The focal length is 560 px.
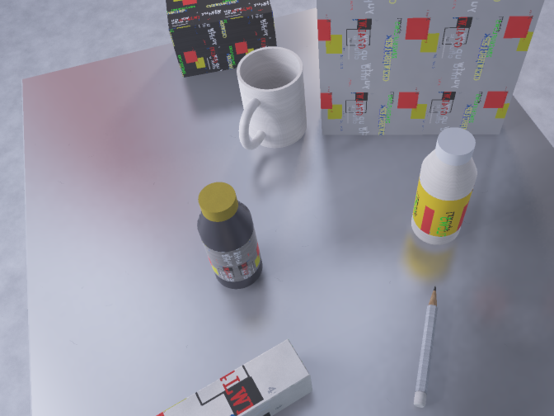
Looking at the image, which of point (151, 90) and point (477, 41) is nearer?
point (477, 41)

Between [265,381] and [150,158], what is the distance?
30.4 cm

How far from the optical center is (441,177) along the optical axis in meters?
0.46

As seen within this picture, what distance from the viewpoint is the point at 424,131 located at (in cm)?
60.7

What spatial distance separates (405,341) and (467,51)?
10.71 inches

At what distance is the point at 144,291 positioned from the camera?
532 millimetres

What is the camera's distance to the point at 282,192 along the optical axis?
0.58 m

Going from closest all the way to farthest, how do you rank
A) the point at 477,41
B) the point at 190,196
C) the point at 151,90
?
the point at 477,41 < the point at 190,196 < the point at 151,90

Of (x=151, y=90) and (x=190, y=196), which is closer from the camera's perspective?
(x=190, y=196)

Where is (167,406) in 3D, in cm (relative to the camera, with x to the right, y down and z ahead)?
(-9.0, 16.4, 46.8)

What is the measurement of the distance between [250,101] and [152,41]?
1301 millimetres

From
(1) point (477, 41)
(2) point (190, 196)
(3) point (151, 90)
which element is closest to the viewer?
(1) point (477, 41)

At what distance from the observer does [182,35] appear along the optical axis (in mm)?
650

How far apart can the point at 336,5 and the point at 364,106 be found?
126 mm

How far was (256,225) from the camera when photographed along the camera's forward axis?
0.56 m

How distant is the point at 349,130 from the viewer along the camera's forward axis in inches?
24.22

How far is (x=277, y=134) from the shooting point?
0.60m

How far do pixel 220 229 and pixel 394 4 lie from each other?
9.63 inches

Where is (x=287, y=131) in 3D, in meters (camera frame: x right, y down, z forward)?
(0.011, -0.082, 0.602)

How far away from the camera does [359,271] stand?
0.52 meters

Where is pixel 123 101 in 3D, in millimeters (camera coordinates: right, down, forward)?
(-186, -129, 686)

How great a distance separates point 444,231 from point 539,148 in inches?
6.68
